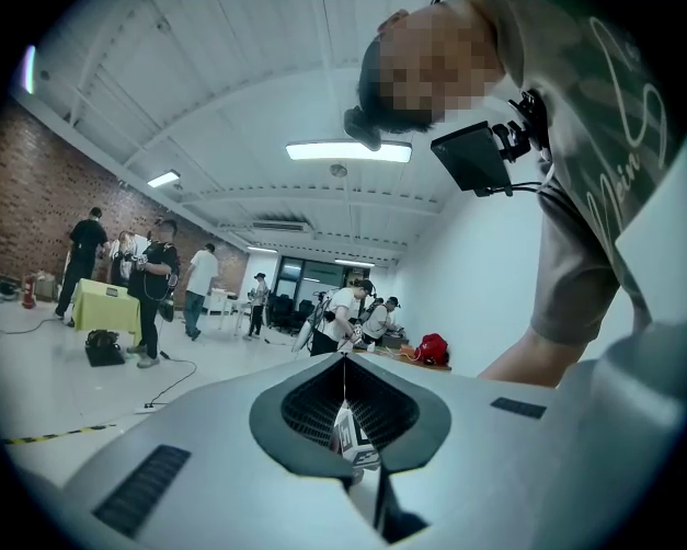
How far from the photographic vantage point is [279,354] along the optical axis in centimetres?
294.5

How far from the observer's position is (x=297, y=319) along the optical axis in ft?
15.26

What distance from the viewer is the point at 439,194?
2098 mm

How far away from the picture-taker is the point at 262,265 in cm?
486.4

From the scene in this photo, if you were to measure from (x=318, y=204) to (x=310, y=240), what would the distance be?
1396mm

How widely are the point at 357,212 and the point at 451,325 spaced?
2483 mm

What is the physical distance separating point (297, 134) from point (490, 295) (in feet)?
8.17

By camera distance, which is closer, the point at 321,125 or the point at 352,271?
the point at 321,125

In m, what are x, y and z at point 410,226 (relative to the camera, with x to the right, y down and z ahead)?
(1.365, -0.995, 3.190)

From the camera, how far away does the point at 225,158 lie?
1.90 m

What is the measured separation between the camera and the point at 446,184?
1875 millimetres

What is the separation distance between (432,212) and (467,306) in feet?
5.23

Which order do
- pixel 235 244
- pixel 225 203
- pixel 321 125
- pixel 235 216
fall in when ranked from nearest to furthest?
pixel 321 125
pixel 225 203
pixel 235 216
pixel 235 244

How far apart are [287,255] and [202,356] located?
140.64 inches

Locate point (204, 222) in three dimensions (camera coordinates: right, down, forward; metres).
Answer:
(-3.866, -1.443, 3.709)

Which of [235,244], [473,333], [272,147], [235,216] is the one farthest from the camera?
[235,244]

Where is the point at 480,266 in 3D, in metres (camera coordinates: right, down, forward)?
(1.206, -0.070, 1.228)

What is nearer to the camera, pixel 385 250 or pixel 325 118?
pixel 325 118

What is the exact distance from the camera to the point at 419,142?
1.41 metres

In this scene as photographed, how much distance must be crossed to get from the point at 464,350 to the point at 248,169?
3625 millimetres

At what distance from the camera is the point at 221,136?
1.48m

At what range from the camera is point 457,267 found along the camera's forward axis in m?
1.64

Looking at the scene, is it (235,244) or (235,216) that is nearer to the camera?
(235,216)
